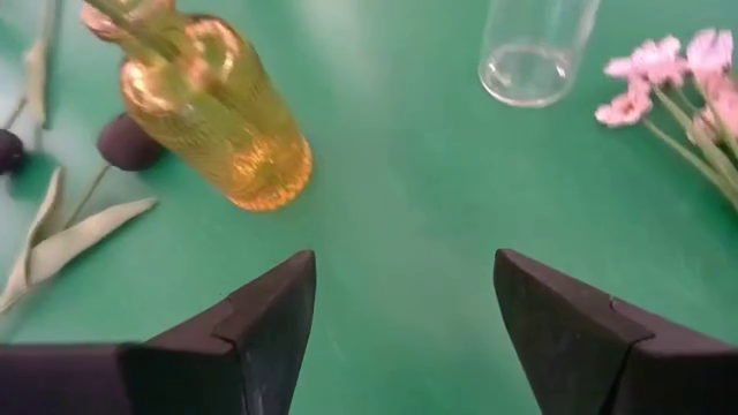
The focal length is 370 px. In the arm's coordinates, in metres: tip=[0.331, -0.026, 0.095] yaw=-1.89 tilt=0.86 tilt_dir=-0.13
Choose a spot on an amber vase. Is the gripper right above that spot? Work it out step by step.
Amber vase: pixel (219, 111)
Going straight down, the gripper lands at: (429, 329)
Offset right in the picture ≈ -0.082 m
Offset up in the picture ≈ 0.083 m
Picture right, in the arm's axes = (cos(yaw), sin(yaw)) = (cos(-1.89), sin(-1.89)) = (-0.314, -0.949)
Picture up, in the arm's axes = (-sin(yaw), cos(yaw)) = (0.949, -0.314)
Move = offset right × picture right + offset up × picture up = -0.082 × (-0.314, -0.949) + 0.083 × (0.949, -0.314) = (0.105, 0.052) m
Target = tip + move = (0.331, -0.026) + (0.105, 0.052) = (0.436, 0.026) m
Distance to move = √(0.105² + 0.052²) = 0.117 m
Lined up (within 0.02 m)? 0.117 ≥ 0.02, so no
